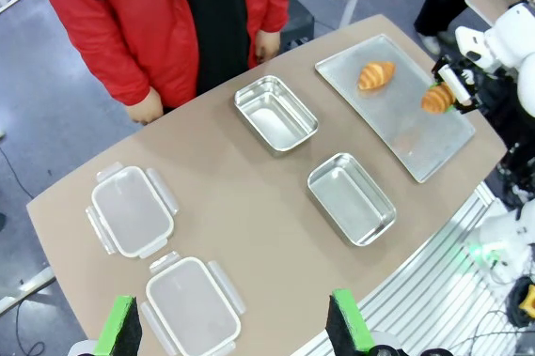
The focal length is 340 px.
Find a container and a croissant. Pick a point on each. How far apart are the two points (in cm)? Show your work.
Container: pixel (273, 112), depth: about 78.8 cm
Croissant: pixel (377, 72), depth: about 78.5 cm
Offset in the image plane: about 30.5 cm
Depth offset = 78.8 - 78.5 = 0.3 cm
Distance = sqrt(offset in the image plane^2 + depth offset^2) = sqrt(30.5^2 + 0.3^2) = 30.5 cm
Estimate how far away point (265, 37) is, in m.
0.873
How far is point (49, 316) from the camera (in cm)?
147.2
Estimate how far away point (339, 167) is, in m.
0.727
